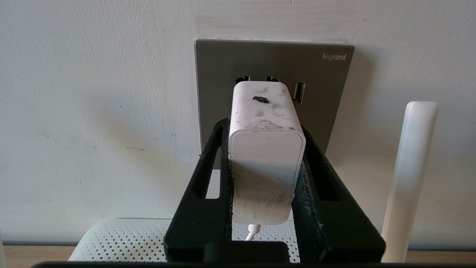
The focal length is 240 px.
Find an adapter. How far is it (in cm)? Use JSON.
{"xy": [266, 160], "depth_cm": 9.7}
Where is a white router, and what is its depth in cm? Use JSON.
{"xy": [119, 238], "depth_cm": 19.8}
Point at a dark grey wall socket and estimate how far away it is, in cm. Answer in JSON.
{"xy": [319, 86], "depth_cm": 14.5}
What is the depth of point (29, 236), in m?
0.23
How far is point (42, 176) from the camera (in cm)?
19.2
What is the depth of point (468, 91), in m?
0.16
